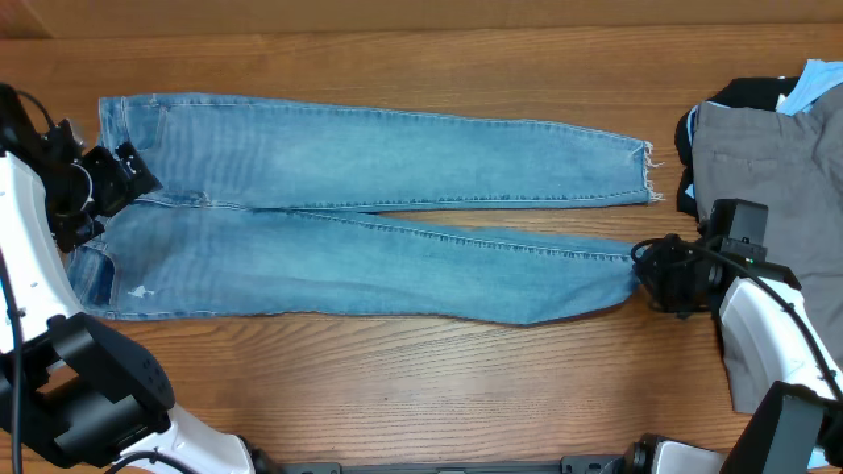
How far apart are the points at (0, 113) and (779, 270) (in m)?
0.758
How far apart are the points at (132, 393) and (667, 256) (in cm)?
64.5
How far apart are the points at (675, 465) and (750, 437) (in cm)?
19.5
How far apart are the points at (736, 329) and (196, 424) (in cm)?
54.4
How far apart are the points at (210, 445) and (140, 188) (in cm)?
30.3
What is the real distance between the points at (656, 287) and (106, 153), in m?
0.696
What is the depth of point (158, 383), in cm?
49.5
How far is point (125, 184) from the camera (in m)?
0.679
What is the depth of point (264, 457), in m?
0.708
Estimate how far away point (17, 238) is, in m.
0.463
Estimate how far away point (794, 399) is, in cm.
42.9
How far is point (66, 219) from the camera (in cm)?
68.3
